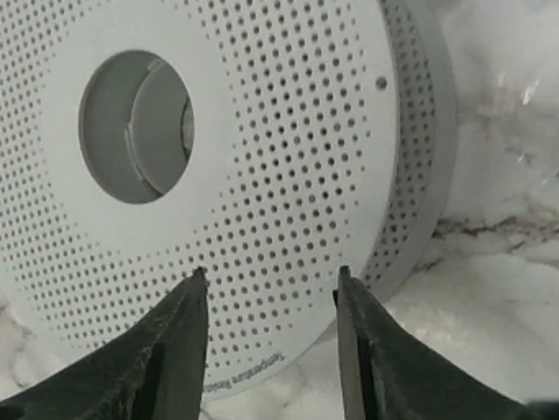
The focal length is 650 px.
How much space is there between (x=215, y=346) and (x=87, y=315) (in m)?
0.060

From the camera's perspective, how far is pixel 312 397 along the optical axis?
280 millimetres

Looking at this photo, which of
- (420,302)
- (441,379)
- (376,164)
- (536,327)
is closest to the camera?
(441,379)

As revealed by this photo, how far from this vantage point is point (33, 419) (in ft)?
0.240

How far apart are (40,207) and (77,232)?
22mm

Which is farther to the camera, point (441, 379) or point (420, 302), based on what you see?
point (420, 302)

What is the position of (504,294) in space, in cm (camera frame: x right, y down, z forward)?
(8.3, 3.1, 23.5)

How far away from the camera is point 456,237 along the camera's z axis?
24.2 centimetres

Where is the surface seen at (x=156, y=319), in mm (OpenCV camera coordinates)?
(-22, 20, 118)

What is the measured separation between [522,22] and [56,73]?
0.565 ft

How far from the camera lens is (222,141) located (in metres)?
0.211

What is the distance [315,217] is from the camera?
197 mm

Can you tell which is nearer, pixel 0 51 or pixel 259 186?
pixel 259 186

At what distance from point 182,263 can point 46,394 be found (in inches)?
5.57

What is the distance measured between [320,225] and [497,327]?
88 mm

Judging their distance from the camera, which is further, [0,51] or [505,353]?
[0,51]

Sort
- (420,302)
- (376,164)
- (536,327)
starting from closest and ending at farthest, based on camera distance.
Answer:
1. (376,164)
2. (536,327)
3. (420,302)

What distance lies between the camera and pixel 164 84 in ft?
0.898

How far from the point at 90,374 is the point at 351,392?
0.049 meters

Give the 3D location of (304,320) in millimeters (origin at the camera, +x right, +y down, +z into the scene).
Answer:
(8, 35, 202)

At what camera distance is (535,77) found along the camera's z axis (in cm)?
22.3

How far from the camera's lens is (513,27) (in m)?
0.225

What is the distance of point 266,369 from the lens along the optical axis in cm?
21.1
